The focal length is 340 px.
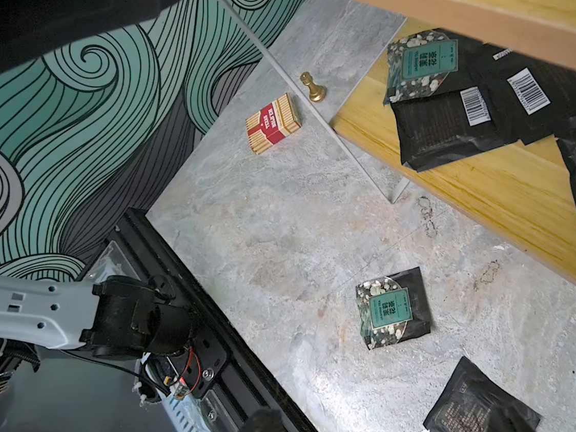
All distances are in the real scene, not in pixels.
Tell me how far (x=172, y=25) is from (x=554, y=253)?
2.241 feet

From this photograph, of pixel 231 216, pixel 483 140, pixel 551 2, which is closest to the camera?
pixel 551 2

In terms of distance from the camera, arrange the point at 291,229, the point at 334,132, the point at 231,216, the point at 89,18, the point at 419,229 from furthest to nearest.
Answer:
the point at 231,216, the point at 291,229, the point at 419,229, the point at 334,132, the point at 89,18

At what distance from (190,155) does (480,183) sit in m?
0.590

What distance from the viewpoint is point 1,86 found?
590 millimetres

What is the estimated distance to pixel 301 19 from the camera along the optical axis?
0.688 metres

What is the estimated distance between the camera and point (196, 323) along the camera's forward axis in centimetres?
54.9

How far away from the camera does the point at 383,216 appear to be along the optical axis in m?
0.442

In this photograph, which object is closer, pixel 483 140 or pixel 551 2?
pixel 551 2

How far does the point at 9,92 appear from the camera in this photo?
1.958 feet

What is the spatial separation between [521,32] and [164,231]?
671 mm

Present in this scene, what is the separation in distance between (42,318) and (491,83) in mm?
481

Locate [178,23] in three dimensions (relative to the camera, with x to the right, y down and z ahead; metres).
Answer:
(-0.176, -0.308, 0.676)

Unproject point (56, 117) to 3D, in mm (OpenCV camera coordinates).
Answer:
(-335, -137, 639)

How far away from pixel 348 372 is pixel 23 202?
576 mm

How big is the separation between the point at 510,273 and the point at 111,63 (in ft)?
2.173

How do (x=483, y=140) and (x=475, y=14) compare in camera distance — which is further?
(x=483, y=140)

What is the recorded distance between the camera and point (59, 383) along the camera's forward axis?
689 millimetres

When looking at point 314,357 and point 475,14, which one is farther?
point 314,357

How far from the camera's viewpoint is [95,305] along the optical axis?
0.460m

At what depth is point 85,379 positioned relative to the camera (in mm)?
654

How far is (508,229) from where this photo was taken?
20.7 centimetres

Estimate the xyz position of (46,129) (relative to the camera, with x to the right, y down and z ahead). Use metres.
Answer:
(-0.349, -0.119, 0.640)
